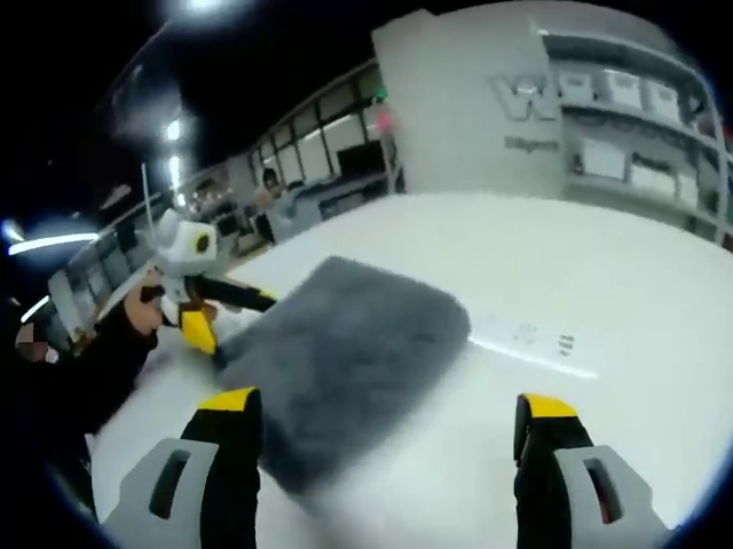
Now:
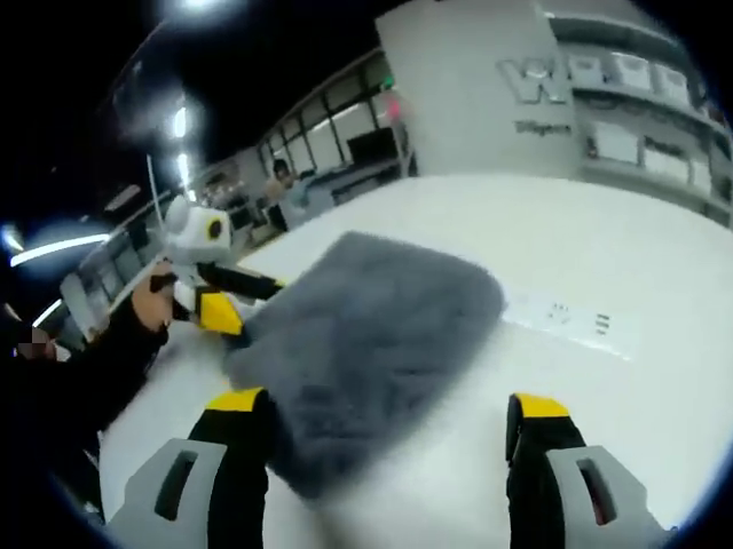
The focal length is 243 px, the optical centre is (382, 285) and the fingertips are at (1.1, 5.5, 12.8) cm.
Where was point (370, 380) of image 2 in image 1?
[347, 393]
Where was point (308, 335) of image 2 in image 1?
[295, 351]
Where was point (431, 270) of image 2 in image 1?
[405, 295]
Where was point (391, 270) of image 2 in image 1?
[370, 294]
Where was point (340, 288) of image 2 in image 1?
[324, 309]
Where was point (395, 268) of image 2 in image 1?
[374, 292]
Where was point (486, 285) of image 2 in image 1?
[452, 311]
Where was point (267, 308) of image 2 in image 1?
[254, 325]
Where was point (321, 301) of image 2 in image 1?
[306, 320]
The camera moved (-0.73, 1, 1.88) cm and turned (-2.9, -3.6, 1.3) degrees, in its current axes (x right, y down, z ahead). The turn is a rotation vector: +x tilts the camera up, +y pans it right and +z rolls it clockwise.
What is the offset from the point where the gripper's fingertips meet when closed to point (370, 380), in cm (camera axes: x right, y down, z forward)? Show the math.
Same point in image 1: (347, 393)
Lens distortion: small
Without the rotation = (347, 393) rotated by (2.9, 3.6, -1.3) degrees = (365, 378)
Disparity in x = 365 - 370 = -5 px, too small to triangulate
Estimated depth: about 13.6 cm
Right of the camera: about -0.7 cm
Down from the camera: about 5.7 cm
From the fingertips = (right, down, depth) - fingertips = (-0.7, 5.7, 13.6) - (1.1, 5.5, 12.8) = (-1.8, 0.2, 0.8) cm
Between the fingers? maybe
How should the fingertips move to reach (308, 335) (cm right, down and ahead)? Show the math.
Same point in image 1: (295, 351)
Lens distortion: small
Without the rotation = (295, 351) rotated by (2.9, 3.6, -1.3) degrees = (314, 339)
Disparity in x = 314 - 308 = 6 px, too small to triangulate
Estimated depth: about 16.4 cm
Right of the camera: about -5.3 cm
Down from the camera: about 3.6 cm
From the fingertips = (right, down, depth) - fingertips = (-5.3, 3.6, 16.4) - (1.1, 5.5, 12.8) = (-6.4, -1.9, 3.6) cm
Between the fingers? no
